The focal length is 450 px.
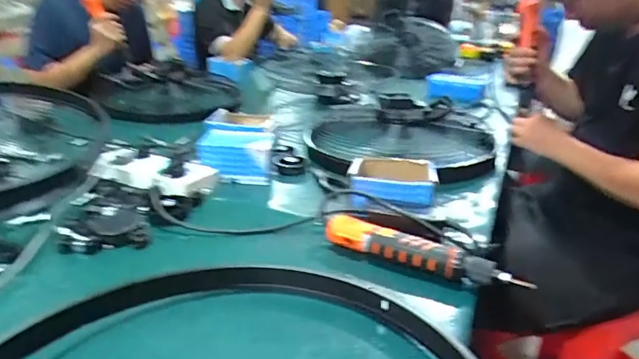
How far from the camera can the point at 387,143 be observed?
3.148 ft

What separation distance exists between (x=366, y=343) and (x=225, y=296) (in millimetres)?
184

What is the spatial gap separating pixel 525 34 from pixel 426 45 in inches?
46.54

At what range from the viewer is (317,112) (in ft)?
4.173

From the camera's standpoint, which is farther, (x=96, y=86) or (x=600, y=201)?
(x=96, y=86)

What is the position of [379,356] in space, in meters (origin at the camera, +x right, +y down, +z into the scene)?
(0.061, 0.181, 0.458)

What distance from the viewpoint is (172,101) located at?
1.362 meters

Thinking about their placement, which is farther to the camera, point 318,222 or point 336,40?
point 336,40

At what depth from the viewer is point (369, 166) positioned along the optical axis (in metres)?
0.768

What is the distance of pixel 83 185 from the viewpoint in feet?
2.532

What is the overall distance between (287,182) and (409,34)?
1.286 metres

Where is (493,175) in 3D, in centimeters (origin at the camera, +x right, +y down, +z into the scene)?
(33.8, -0.7, 86.7)

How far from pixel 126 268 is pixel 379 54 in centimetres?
161.0

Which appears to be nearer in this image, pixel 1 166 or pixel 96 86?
pixel 1 166

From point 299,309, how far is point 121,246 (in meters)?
0.284

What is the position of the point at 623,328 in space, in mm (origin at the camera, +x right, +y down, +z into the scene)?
(633, 311, 930)

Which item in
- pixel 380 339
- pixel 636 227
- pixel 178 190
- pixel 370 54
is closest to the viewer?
pixel 380 339

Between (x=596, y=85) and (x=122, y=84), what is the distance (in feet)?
3.837

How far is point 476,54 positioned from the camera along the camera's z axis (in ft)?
7.022

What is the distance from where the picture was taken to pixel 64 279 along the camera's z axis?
22.87 inches

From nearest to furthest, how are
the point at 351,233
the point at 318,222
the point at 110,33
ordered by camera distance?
1. the point at 351,233
2. the point at 318,222
3. the point at 110,33

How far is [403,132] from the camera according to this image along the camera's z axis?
0.960m

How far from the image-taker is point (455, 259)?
554 mm
